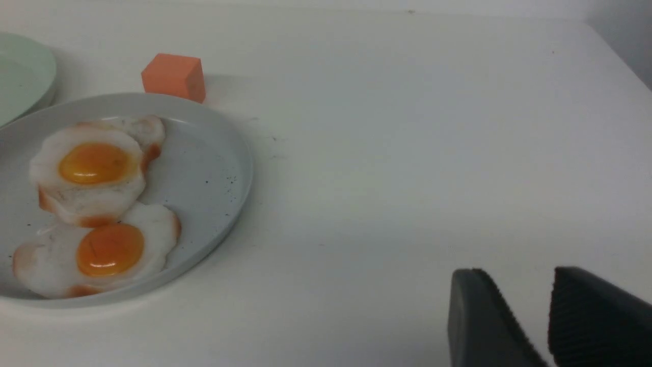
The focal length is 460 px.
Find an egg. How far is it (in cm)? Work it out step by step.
Location: (94, 168)
Edge pixels: (29, 165), (144, 184)
Span in pixels = sqrt((144 - 29)^2 + (184 - 165)^2) = 117 px
True span: about 7.4 cm
Depth = focal length * true span / span in pixels = 460 * 7.4 / 117 = 29.1 cm
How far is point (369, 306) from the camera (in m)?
0.269
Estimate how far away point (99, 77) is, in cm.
42.0
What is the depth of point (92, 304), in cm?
24.5
